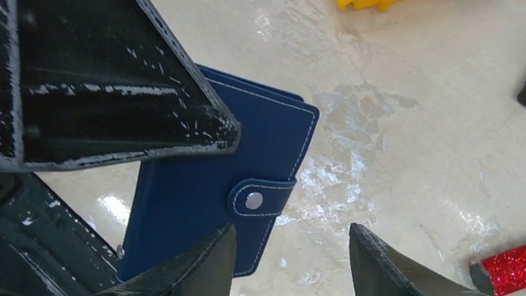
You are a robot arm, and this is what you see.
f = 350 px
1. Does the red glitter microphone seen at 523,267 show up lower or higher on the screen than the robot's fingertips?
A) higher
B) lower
B) lower
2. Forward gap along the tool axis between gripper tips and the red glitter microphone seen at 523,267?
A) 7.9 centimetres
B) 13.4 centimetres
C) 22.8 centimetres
A) 7.9 centimetres
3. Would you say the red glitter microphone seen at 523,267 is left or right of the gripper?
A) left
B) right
B) right
